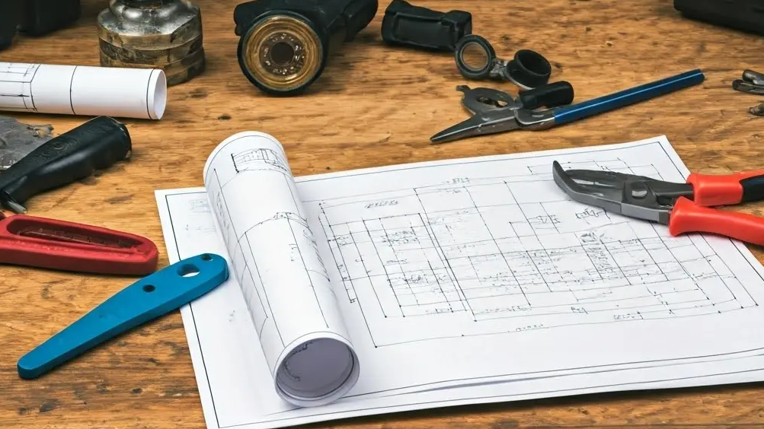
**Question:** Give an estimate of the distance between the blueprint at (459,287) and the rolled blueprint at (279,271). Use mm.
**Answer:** Around 125 mm

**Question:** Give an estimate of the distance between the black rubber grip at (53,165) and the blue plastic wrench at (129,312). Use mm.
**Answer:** Around 183 mm

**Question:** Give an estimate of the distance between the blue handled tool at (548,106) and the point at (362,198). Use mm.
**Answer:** Around 216 mm

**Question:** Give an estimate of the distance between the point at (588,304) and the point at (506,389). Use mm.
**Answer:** Around 98 mm

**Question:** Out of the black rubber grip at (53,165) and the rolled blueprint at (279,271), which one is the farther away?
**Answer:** The black rubber grip

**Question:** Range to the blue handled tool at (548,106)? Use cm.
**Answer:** Around 131.1 cm

